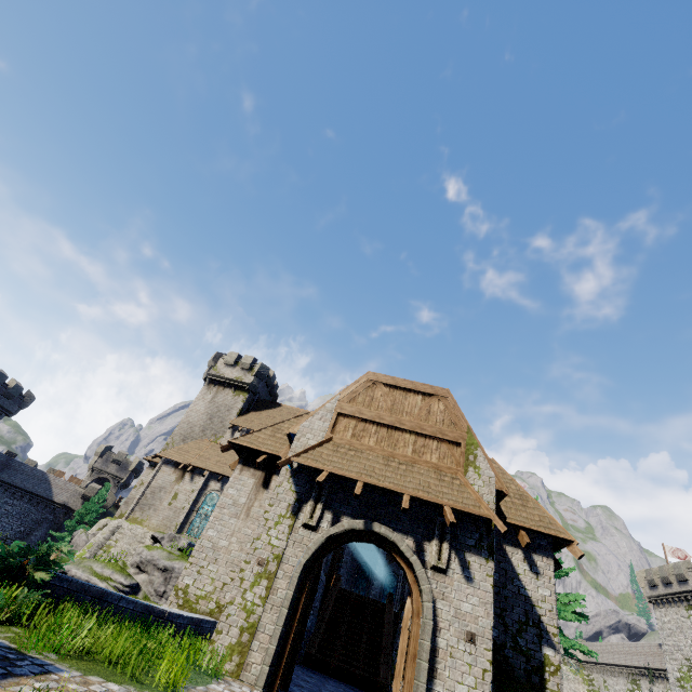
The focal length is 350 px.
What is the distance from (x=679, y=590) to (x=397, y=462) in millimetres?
52430

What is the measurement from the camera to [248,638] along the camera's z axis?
26.9ft

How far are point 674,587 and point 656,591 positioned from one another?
3.12 metres

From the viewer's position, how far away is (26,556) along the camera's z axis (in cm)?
680

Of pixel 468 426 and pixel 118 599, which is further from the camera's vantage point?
pixel 468 426

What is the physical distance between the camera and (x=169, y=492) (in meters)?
30.9

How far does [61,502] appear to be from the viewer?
45219 mm

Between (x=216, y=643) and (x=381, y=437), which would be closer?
(x=216, y=643)

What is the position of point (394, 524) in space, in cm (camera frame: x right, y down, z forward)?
(136, 505, 977)

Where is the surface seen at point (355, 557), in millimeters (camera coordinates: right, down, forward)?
(992, 22815, 37344)

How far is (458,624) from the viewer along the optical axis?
8.30m

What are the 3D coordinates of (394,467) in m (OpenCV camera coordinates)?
(1.47, 3.71, 10.55)

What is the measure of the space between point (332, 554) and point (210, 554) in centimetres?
1076

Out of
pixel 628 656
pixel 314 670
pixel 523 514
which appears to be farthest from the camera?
pixel 628 656

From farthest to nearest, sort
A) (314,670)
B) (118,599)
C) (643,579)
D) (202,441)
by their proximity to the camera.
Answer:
(643,579) → (202,441) → (314,670) → (118,599)

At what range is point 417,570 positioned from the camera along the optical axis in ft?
29.0

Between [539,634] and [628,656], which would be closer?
[539,634]

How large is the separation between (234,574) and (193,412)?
1224 inches

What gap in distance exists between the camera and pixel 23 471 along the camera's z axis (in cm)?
4488

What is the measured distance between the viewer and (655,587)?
42.9m

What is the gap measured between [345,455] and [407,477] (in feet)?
6.41

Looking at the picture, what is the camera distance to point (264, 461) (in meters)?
13.7

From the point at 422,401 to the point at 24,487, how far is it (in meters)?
56.5
